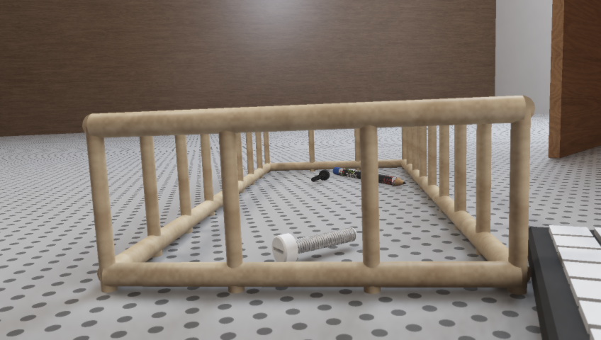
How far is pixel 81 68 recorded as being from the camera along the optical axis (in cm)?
306.2

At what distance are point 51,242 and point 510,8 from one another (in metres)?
3.852

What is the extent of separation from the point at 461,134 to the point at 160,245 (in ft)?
0.614

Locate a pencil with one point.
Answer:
(357, 176)

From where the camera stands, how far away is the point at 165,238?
26.0 cm

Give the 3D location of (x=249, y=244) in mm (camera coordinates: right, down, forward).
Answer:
(-31, 45, 272)

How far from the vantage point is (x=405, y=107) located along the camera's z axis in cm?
18.0

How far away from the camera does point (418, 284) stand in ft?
0.617

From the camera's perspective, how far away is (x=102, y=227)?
202mm

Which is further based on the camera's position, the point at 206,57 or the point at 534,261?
the point at 206,57

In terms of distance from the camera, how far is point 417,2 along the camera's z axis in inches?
137.87

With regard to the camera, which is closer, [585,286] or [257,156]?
[585,286]

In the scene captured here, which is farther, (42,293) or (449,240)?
(449,240)

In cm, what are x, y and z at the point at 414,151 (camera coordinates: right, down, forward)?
(11.9, -2.0, 47.9)

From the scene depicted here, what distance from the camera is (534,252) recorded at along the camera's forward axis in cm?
19.6

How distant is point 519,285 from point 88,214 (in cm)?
32.7

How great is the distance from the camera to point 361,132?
18.5 centimetres

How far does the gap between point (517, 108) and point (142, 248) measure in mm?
186
